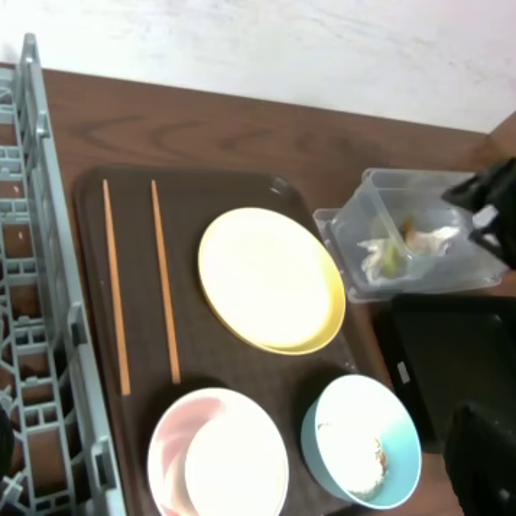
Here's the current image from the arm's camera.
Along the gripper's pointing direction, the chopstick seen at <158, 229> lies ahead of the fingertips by 408 mm.
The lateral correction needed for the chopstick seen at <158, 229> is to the left.
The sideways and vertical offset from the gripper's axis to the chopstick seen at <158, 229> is 70 mm to the left and 124 mm down.
